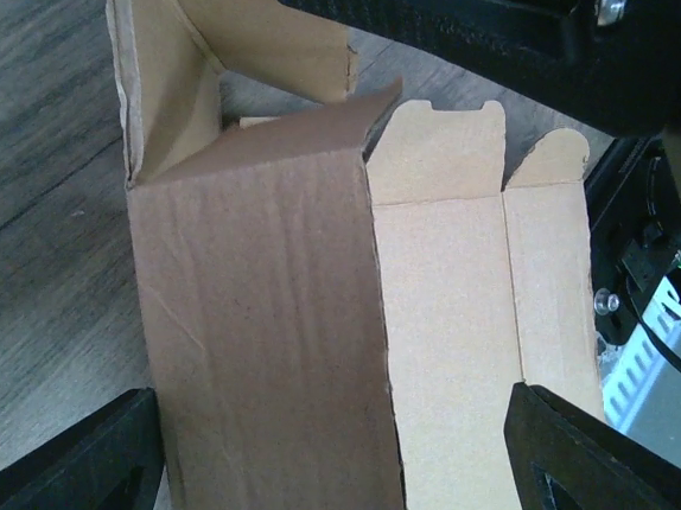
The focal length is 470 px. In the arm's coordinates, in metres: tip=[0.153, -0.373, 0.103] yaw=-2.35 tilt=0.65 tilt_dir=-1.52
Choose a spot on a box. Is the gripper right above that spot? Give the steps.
Box: pixel (348, 312)
Going straight down, the gripper lands at: (336, 414)
Error right in the picture ~ -0.003 m
Error up in the picture ~ 0.021 m
Picture right, in the arm's axes = (cos(yaw), sin(yaw)) = (cos(-2.35), sin(-2.35)) = (-0.703, -0.711)
Picture up, in the arm's axes = (-sin(yaw), cos(yaw)) = (0.711, -0.703)
Move = error right * picture right + error up * picture up = -0.003 * (-0.703, -0.711) + 0.021 * (0.711, -0.703) = (0.017, -0.013) m
Target = tip + move = (0.153, -0.373) + (0.017, -0.013) = (0.170, -0.386) m
Length of the move = sqrt(0.017**2 + (-0.013)**2) = 0.021 m
Lined up (within 0.02 m)? 0.021 >= 0.02, so no
